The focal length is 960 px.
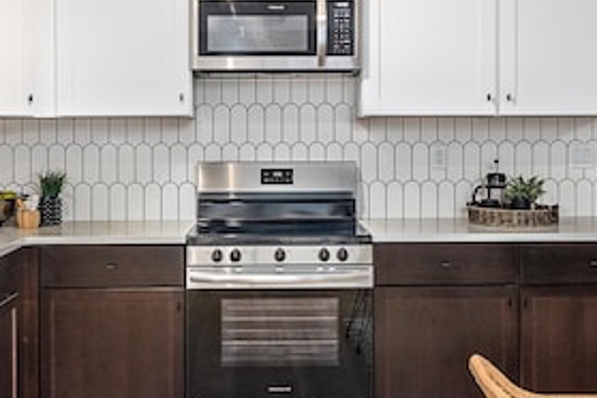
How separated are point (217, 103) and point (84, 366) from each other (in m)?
1.39

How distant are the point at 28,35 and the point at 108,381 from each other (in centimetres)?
154

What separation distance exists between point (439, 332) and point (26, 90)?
2063 mm

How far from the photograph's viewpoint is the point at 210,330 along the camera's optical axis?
3.94 meters

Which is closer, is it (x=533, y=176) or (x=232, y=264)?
(x=232, y=264)

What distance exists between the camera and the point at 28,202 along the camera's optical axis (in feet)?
14.5

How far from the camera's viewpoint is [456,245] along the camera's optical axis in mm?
4006

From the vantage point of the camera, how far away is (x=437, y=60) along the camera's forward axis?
4.24 metres

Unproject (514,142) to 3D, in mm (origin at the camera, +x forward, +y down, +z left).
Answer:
(4667, -275, -1048)

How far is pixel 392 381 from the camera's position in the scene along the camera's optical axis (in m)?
4.03

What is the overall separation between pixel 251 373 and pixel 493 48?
5.76 ft

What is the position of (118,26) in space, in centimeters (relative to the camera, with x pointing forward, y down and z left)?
(420, -75, 79)

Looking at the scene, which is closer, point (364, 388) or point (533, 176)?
point (364, 388)

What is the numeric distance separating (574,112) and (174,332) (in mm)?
1990

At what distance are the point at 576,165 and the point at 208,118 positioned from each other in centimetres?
180

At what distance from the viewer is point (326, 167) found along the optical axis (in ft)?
15.1

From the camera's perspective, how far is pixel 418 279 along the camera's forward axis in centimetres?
401

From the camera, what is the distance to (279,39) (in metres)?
4.17

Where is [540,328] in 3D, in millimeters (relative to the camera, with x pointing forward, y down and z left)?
(4043, 544, -1016)

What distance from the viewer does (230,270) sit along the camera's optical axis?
155 inches
